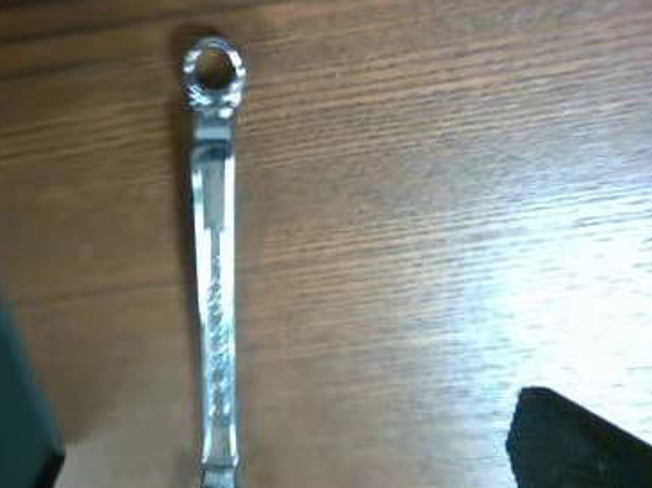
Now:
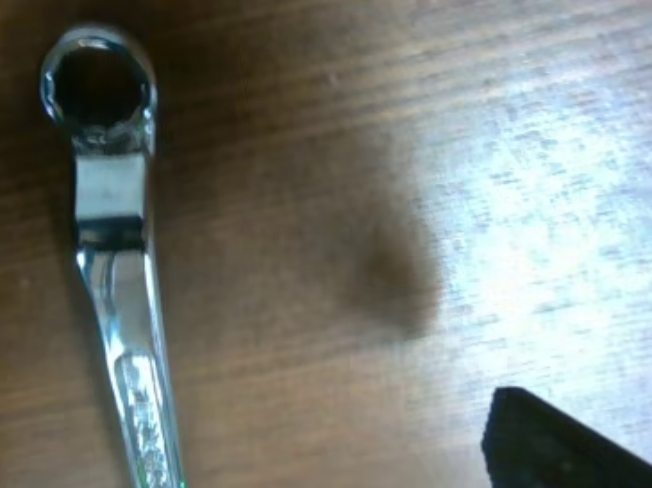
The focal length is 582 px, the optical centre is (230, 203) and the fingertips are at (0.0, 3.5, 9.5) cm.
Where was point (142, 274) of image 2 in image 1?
[225, 170]
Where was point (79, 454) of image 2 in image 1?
[164, 323]
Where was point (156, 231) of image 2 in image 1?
[233, 161]
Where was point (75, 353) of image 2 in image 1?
[175, 243]
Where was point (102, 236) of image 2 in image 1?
[206, 151]
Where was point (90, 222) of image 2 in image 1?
[202, 141]
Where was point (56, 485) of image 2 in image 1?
[145, 346]
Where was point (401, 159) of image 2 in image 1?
[377, 126]
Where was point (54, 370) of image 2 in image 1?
[160, 254]
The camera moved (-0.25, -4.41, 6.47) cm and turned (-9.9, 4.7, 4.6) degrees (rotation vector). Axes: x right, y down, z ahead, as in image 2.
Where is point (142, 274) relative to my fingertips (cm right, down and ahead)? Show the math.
Same point in image 1: (225, 170)
Lens distortion: small
Without the rotation = (225, 170) rotated by (9.9, -4.7, -4.6) degrees = (169, 69)
Shift in y = 69 - 274 = -205 px
Pixels from centre = 69 - 203 = -134 px
Depth = (focal length * move down - pixels from centre * move ahead) / shift = (582 * (-4.41) - (-134) * 6.47) / (-205) = (-2566.62 - (-866.98)) / (-205) = -1699.64 / (-205) = 8.3 cm
Right of the camera = (x - centre x) * depth / focal length = (142 - 230) * 8.3 / 582 = -1.3 cm
Down from the camera = (y - centre y) * depth / focal length = (274 - 203) * 8.3 / 582 = 1.0 cm
Offset = (right, down, depth) - fingertips = (-1.3, 1.0, 8.3) - (0.0, 3.5, 9.5) = (-1.3, -2.5, -1.2) cm
Between the fingers? no
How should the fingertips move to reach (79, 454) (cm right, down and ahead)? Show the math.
Same point in image 1: (164, 323)
Lens distortion: small
Without the rotation = (164, 323) rotated by (9.9, -4.7, -4.6) degrees = (123, 228)
Shift in y = 228 - 454 = -226 px
Pixels from centre = 228 - 203 = 25 px
Depth = (focal length * move down - pixels from centre * move ahead) / shift = (582 * (-4.41) - 25 * 6.47) / (-226) = (-2566.62 - 161.75) / (-226) = -2728.37 / (-226) = 12.1 cm
Right of the camera = (x - centre x) * depth / focal length = (79 - 230) * 12.1 / 582 = -3.1 cm
Down from the camera = (y - centre y) * depth / focal length = (454 - 203) * 12.1 / 582 = 5.2 cm
Offset = (right, down, depth) - fingertips = (-3.1, 5.2, 12.1) - (0.0, 3.5, 9.5) = (-3.1, 1.7, 2.6) cm
Between the fingers? no
